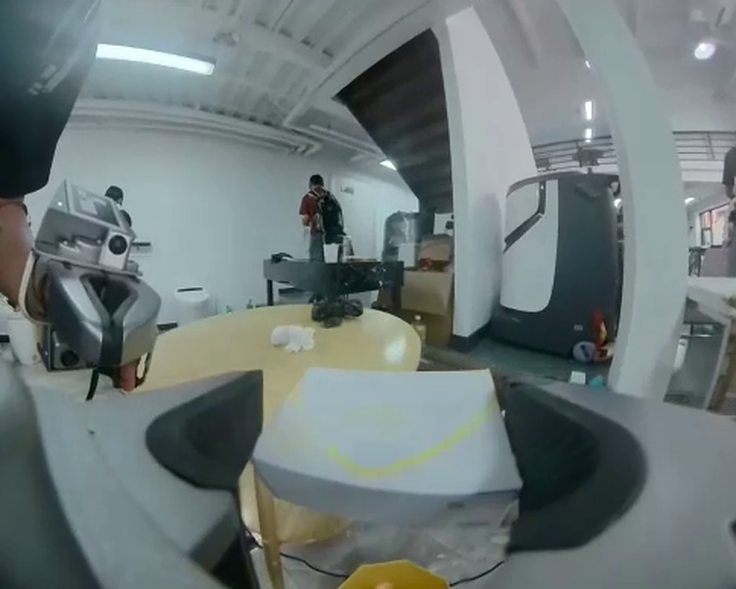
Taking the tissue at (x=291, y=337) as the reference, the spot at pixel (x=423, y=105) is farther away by 1.44 m.
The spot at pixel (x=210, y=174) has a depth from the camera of 2.45 m.
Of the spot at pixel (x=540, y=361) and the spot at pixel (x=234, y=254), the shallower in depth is the spot at pixel (x=540, y=361).
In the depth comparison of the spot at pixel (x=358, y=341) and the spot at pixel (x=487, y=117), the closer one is the spot at pixel (x=358, y=341).
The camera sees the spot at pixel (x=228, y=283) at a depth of 2.85 m.
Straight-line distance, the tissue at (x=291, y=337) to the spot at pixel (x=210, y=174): 3.21 m.
